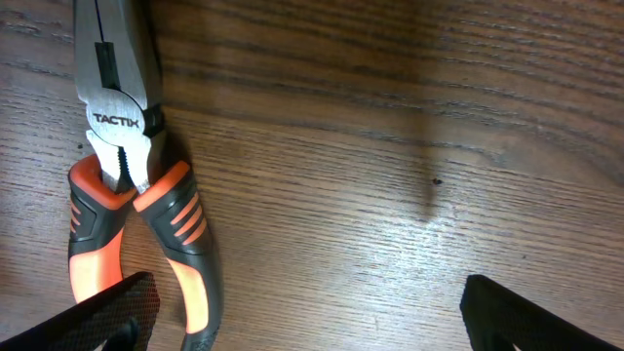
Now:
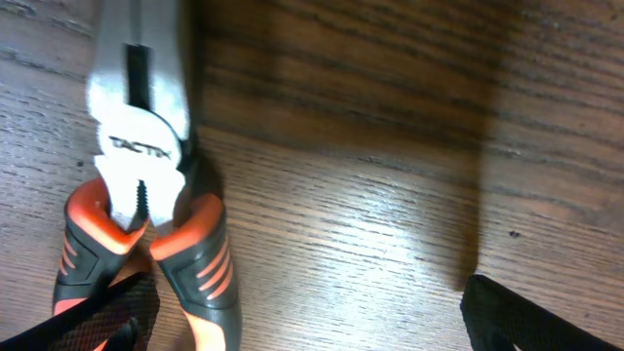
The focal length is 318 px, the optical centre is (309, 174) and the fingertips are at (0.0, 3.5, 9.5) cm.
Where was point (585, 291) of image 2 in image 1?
[515, 232]
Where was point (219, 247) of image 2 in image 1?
[189, 198]
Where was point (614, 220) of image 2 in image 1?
[519, 162]
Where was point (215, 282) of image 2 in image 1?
[188, 229]
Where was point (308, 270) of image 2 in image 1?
[268, 227]
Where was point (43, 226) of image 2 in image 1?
[56, 203]
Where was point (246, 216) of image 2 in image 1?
[211, 181]
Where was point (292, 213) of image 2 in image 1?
[246, 175]
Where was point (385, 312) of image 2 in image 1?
[343, 265]
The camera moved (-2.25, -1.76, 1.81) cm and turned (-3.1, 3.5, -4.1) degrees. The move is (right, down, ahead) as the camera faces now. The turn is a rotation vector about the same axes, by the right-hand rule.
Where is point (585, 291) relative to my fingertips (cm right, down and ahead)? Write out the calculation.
In image 1: (515, 232)
Lens distortion: small
Without the rotation = (515, 232) rotated by (3.1, -3.5, 4.1) degrees = (483, 226)
Shift in x = 483 - 585 = -102 px
Pixels from centre = 483 - 309 = 174 px
Depth = (focal length * move right - pixels from centre * move ahead) / shift = (318 * (-2.25) - 174 * 1.81) / (-102) = (-715.5 - 314.94) / (-102) = -1030.44 / (-102) = 10.1 cm
Right of the camera ~ 8.9 cm
Down from the camera ~ 3.8 cm
From the fingertips = (right, down, depth) - fingertips = (8.9, 3.8, 10.1) - (0.0, 3.5, 9.5) = (8.9, 0.3, 0.6) cm
Is that point where the fingertips would close? no
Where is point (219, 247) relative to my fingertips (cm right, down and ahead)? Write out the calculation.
In image 1: (189, 198)
Lens distortion: small
Without the rotation = (189, 198) rotated by (3.1, -3.5, 4.1) degrees = (166, 172)
Shift in y = 172 - 247 = -75 px
Pixels from centre = 172 - 174 = -2 px
Depth = (focal length * move down - pixels from centre * move ahead) / shift = (318 * (-1.76) - (-2) * 1.81) / (-75) = (-559.68 - (-3.62)) / (-75) = -556.06 / (-75) = 7.4 cm
Right of the camera = (x - centre x) * depth / focal length = (219 - 309) * 7.4 / 318 = -2.1 cm
Down from the camera = (y - centre y) * depth / focal length = (247 - 174) * 7.4 / 318 = 1.7 cm
From the fingertips = (right, down, depth) - fingertips = (-2.1, 1.7, 7.4) - (0.0, 3.5, 9.5) = (-2.1, -1.8, -2.1) cm
Is that point where the fingertips would close? no
